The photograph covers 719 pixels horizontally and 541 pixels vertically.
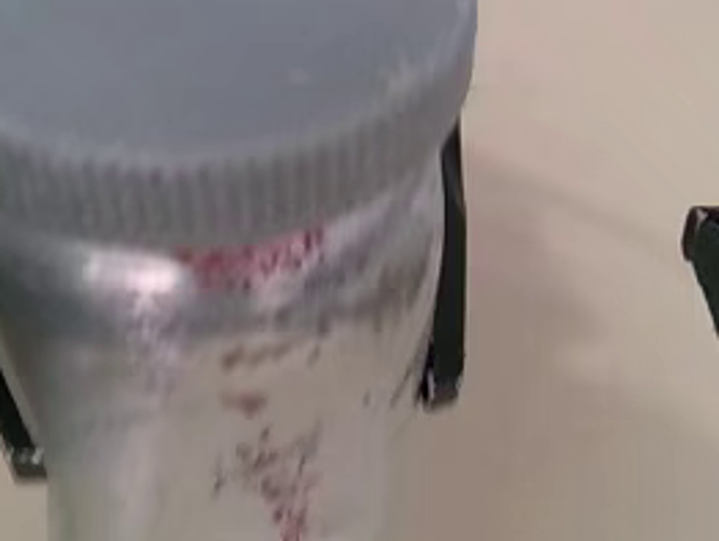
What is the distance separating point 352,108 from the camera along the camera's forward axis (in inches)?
3.07

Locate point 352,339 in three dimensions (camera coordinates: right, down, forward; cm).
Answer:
(-0.1, 0.6, 9.7)

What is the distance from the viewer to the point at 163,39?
0.081m

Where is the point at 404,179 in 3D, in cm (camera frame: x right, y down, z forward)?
(0.3, -0.7, 8.8)

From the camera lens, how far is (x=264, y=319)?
0.292ft

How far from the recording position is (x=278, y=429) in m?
0.100

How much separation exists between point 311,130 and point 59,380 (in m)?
0.036

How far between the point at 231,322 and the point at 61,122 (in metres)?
0.022

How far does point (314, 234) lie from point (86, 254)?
1.8 cm

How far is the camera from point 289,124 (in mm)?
76

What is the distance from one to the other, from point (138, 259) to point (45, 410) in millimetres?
27

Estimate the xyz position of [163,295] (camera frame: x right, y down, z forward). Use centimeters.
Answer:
(-1.6, 0.2, 8.6)

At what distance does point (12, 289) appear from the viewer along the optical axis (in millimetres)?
90

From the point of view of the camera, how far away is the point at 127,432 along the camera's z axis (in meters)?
0.099

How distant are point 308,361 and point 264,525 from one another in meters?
0.023

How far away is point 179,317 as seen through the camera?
8.7 centimetres

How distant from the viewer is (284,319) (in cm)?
9.0
